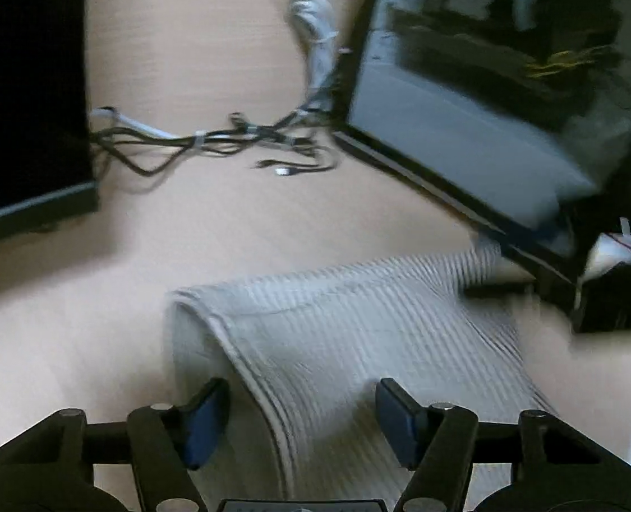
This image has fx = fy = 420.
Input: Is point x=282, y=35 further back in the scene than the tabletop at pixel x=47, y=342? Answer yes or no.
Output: yes
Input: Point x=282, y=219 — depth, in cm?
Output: 38.4 centimetres
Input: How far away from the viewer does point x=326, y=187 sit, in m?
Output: 0.451 metres
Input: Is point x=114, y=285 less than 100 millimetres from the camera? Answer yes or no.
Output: no
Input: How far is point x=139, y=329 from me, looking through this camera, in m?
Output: 0.251 metres
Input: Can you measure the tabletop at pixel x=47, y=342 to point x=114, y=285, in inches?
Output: 2.6 inches
